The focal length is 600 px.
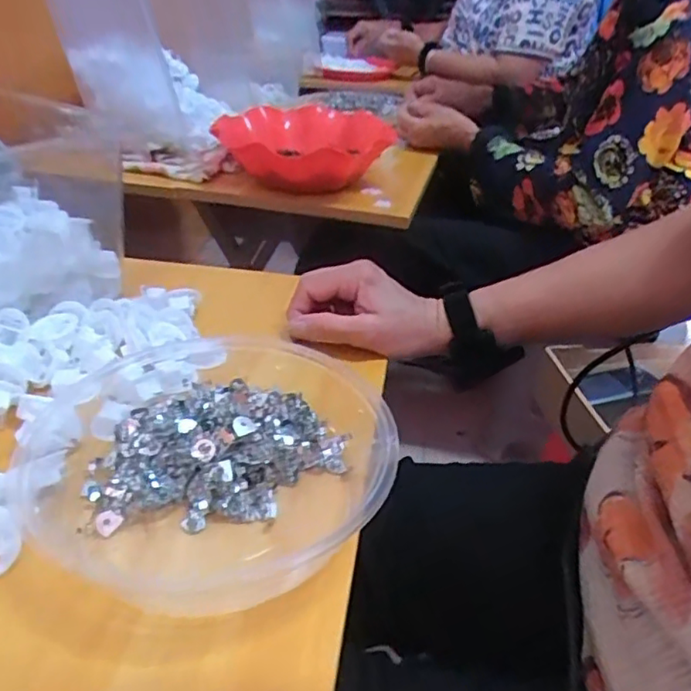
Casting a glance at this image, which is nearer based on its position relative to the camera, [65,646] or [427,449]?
[65,646]

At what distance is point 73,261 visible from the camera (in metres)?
0.47

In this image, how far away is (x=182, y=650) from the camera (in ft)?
0.85

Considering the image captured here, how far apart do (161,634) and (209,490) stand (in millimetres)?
77

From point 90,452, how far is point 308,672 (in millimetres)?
188

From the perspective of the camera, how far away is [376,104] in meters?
1.20

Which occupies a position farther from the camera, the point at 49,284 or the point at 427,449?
the point at 427,449

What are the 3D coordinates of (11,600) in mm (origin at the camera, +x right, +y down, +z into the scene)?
(-154, 118, 276)

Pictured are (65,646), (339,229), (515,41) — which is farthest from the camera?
(515,41)

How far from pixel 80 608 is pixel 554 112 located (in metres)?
1.08

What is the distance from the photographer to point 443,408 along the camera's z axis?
1.12 meters

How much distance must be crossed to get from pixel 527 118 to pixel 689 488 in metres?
0.91

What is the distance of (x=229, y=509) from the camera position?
32.0 centimetres

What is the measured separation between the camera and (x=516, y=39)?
4.198 feet

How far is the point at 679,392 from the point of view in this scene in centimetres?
30.9

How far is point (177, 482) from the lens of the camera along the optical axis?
1.082ft

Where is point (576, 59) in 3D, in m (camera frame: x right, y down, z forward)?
(0.533, -0.660, 1.378)

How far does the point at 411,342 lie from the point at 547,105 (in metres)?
0.79

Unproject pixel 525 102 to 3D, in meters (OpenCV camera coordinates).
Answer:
(0.311, -0.421, 1.032)

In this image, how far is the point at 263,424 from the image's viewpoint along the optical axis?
34.8 centimetres

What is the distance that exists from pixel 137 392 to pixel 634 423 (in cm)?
32.3

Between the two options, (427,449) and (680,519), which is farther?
(427,449)

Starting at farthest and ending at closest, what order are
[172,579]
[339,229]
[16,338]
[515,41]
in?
1. [515,41]
2. [339,229]
3. [16,338]
4. [172,579]
